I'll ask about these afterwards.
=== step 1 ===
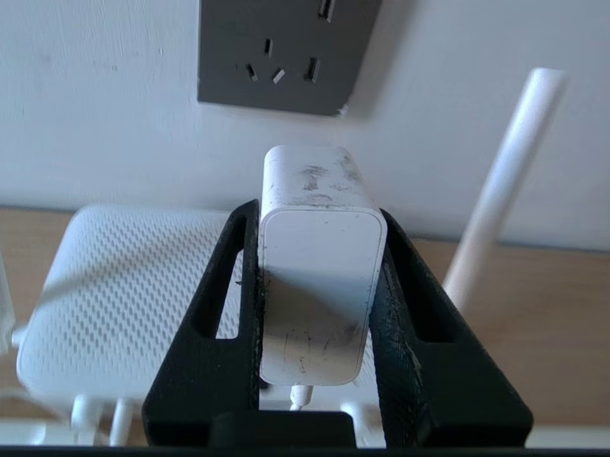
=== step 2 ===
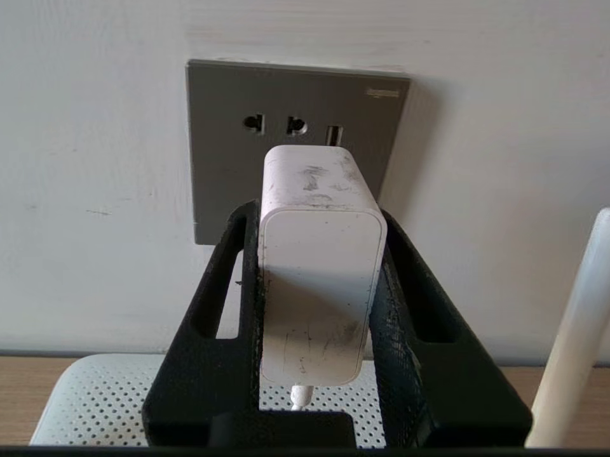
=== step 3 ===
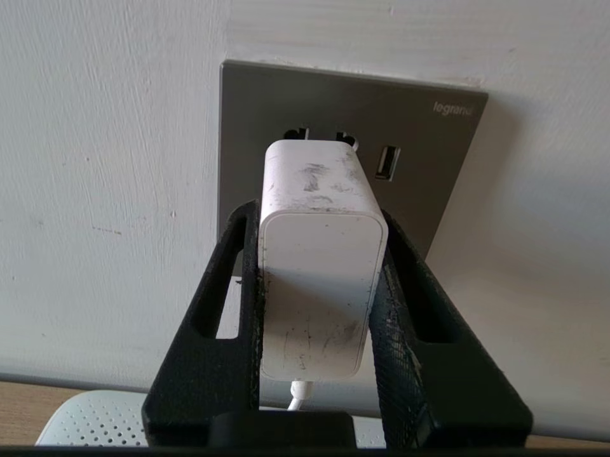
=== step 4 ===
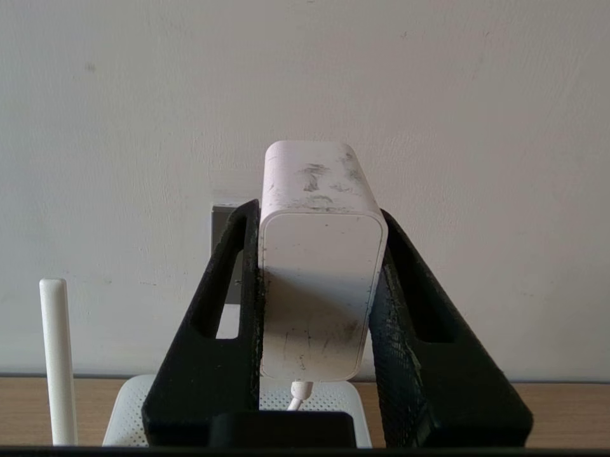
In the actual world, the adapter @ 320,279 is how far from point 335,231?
approximately 13 mm
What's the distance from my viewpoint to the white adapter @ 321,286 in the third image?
approximately 100 mm
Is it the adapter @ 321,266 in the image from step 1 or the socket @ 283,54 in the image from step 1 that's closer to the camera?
the adapter
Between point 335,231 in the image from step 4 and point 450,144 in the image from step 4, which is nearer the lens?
point 335,231 in the image from step 4
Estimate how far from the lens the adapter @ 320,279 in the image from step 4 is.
approximately 99 mm
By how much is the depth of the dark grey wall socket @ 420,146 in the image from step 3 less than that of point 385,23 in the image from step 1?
77 mm
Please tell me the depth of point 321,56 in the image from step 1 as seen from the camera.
approximately 219 mm
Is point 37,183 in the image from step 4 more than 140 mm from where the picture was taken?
yes
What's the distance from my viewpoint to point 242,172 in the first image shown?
approximately 283 mm
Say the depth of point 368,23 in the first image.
approximately 207 mm
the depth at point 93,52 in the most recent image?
approximately 234 mm
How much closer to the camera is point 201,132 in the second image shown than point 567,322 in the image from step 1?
146 mm
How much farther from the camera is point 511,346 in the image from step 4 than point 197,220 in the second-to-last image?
255 mm
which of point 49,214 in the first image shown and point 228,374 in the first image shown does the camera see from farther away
point 49,214 in the first image shown
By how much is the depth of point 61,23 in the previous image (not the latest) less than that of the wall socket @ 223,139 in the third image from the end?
38 mm
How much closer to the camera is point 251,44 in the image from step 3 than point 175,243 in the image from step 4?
164 mm
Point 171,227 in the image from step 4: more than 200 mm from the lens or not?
yes
